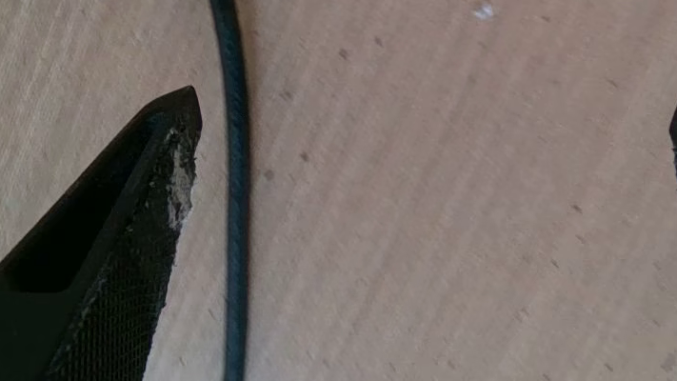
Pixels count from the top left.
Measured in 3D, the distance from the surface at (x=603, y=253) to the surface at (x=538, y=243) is 2.2 cm.
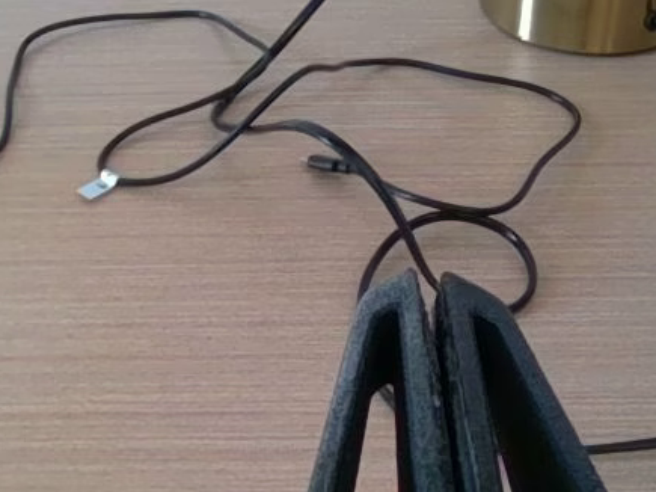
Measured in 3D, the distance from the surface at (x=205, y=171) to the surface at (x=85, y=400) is 13.6 cm.
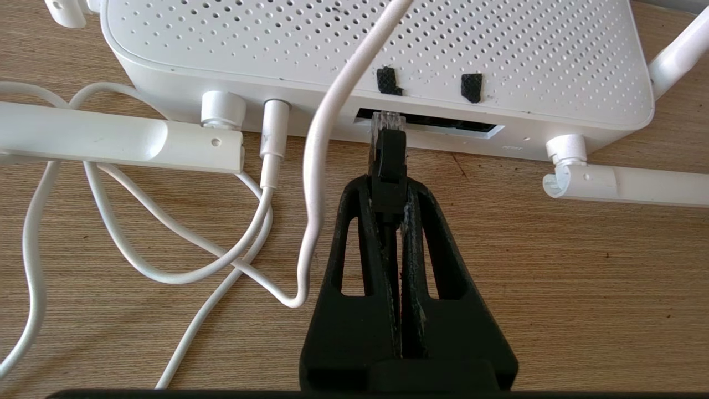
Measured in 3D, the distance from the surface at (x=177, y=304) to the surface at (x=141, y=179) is 5.6 cm.
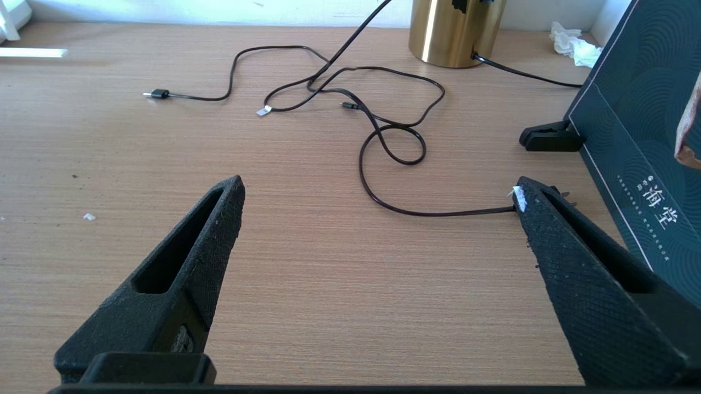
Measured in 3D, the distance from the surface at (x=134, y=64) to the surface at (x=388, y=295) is 47.2 cm.
